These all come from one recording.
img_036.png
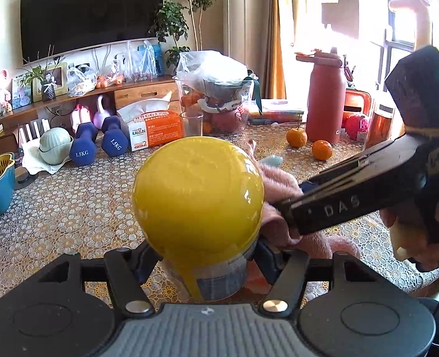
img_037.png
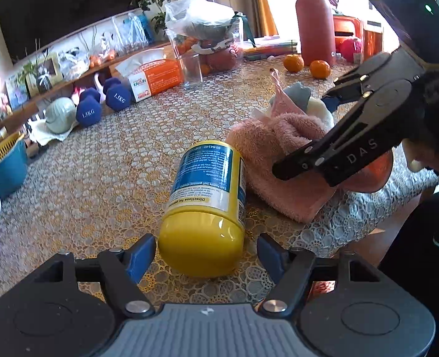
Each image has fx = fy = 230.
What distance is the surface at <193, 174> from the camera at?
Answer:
Looks like 17 cm.
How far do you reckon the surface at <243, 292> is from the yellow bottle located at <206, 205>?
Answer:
roughly 8 cm
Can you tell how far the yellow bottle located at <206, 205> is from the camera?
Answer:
Estimated at 14 cm.
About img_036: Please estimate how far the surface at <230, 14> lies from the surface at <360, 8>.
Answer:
I'd say 141 cm.
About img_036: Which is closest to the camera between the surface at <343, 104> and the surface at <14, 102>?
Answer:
The surface at <343, 104>, by the look of it.
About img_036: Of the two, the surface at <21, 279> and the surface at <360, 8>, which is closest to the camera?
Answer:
The surface at <21, 279> is closer.
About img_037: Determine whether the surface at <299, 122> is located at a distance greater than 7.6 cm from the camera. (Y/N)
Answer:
Y.
